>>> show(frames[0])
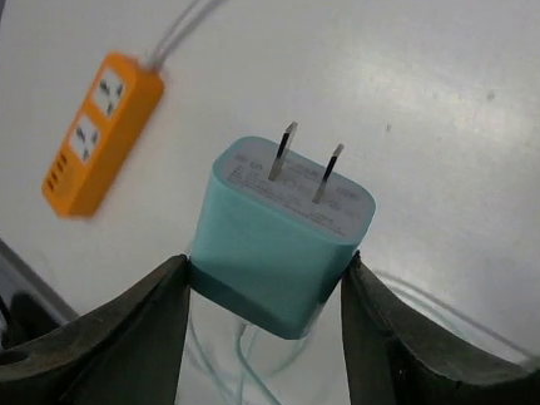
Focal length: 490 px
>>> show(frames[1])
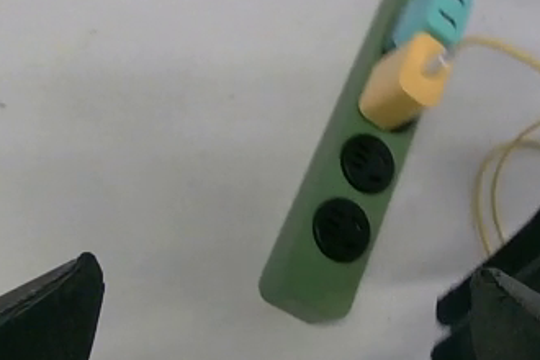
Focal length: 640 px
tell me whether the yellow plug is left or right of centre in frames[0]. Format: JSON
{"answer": "left"}
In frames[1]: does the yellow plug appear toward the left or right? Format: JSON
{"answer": "right"}
